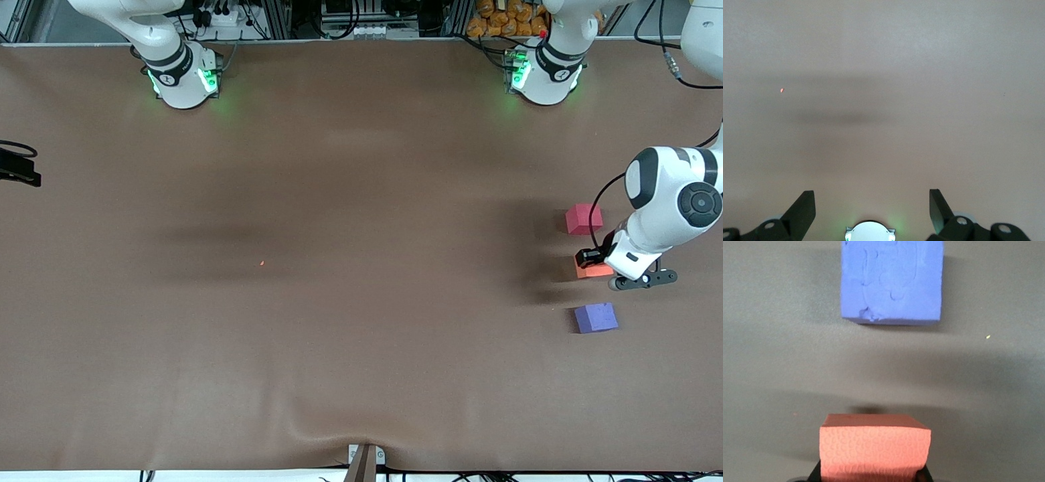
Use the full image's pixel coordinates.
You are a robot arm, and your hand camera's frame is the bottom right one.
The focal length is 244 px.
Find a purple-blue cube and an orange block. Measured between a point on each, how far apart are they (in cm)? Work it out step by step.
Purple-blue cube: pixel (893, 275), depth ≈ 14.3 cm
Orange block: pixel (874, 447), depth ≈ 12.8 cm
Gap in the image plane ≈ 9.8 cm
Depth gap = 14.3 - 12.8 = 1.5 cm
Distance = √(gap in the image plane² + depth gap²) = √(9.8² + 1.5²) = 9.9 cm
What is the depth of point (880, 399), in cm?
21.4
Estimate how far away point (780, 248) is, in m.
0.194
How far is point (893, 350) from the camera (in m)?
0.206
